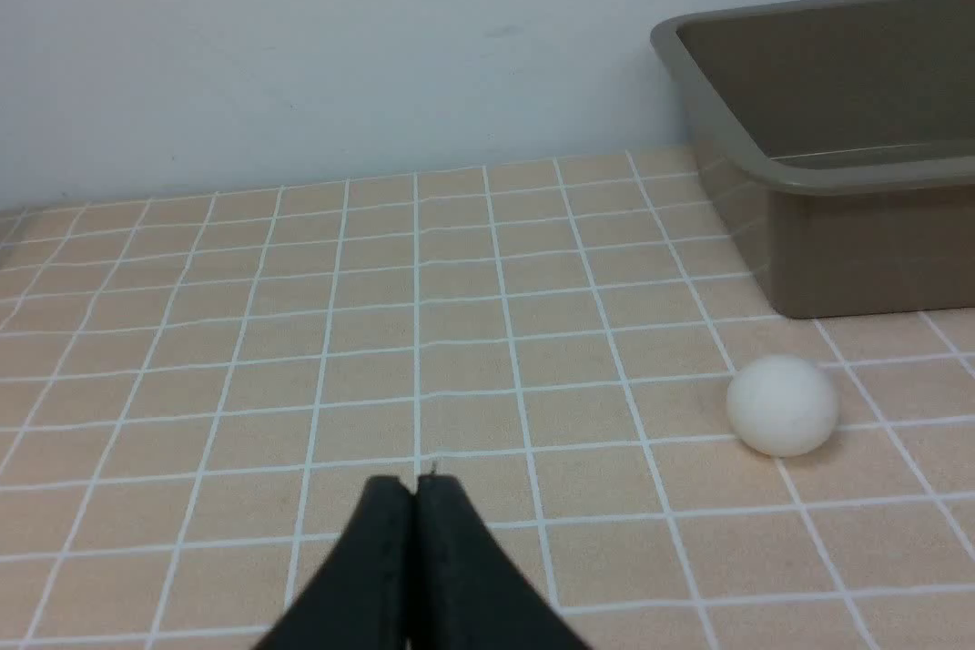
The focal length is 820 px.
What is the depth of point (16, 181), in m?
0.59
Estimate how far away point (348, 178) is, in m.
0.60
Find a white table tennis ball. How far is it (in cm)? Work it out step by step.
Location: (782, 396)
Opposite edges: (782, 355), (782, 456)
Span in pixels = 456 - 355 = 101 px
Physical span ≈ 4.0 cm
Depth = focal length · physical span / span in pixels = 820 · 4.0 / 101 = 32.5 cm
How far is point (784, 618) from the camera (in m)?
0.28
